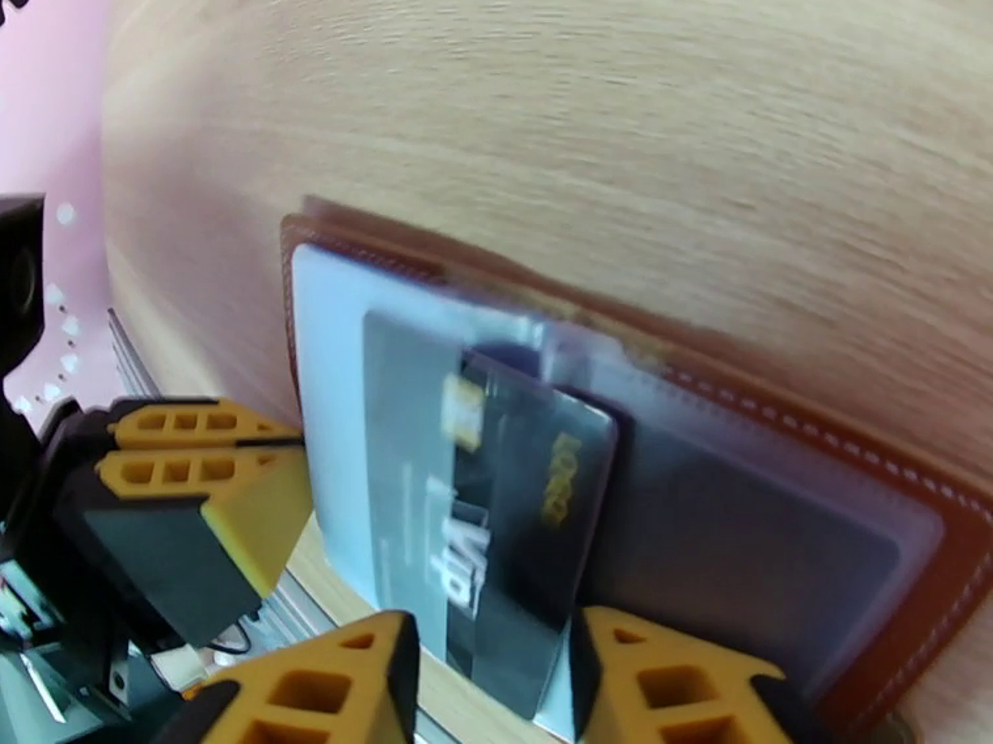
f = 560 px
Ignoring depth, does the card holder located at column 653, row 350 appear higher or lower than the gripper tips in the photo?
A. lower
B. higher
B. higher

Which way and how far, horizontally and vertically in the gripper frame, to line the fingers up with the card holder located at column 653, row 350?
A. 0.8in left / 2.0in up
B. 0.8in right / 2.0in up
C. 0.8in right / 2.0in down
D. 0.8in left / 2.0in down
B. 0.8in right / 2.0in up

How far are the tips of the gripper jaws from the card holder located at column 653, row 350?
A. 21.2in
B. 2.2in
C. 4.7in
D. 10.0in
B. 2.2in

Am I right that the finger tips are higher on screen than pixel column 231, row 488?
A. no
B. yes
A. no

